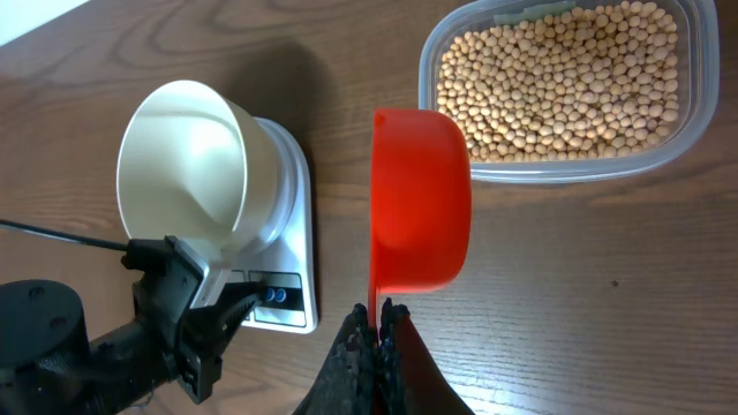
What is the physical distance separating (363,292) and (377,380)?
0.290m

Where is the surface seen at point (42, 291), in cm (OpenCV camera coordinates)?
(-19.0, 5.0, 21.7)

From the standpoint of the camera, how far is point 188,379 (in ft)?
0.981

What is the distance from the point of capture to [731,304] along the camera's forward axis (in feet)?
0.781

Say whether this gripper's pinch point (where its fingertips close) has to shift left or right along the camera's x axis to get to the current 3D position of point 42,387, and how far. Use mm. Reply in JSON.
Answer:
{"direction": "left", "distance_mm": 178}

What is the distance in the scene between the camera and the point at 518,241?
0.295m

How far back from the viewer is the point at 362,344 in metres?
0.080

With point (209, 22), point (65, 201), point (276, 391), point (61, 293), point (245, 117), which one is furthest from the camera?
point (65, 201)

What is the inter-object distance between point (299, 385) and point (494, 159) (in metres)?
0.300

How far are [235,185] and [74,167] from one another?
14.99 inches

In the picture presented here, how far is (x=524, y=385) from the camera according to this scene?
0.955 feet

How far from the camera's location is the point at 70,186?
1.913ft

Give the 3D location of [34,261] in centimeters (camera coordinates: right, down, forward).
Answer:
(-56.4, 9.4, 63.0)

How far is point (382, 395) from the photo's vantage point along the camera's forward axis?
6.5 centimetres

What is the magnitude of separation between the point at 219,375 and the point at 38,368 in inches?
5.15

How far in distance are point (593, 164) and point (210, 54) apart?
42.7cm

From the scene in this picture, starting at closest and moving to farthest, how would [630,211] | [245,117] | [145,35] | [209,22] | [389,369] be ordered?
[389,369], [630,211], [245,117], [209,22], [145,35]

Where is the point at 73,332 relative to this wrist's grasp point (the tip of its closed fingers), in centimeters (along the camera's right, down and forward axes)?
(-16.4, 3.7, 11.4)

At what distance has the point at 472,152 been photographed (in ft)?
0.835

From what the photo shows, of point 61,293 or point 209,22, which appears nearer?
point 61,293

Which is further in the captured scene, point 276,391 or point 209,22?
point 209,22

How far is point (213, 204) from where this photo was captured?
0.392 metres

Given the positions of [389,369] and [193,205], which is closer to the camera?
[389,369]

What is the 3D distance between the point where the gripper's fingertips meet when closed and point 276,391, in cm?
35.9

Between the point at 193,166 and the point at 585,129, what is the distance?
36.0 cm

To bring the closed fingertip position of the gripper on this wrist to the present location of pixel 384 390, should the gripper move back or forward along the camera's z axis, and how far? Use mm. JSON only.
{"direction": "back", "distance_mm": 29}

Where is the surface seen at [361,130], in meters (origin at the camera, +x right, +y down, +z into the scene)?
(-0.004, -0.071, 0.358)
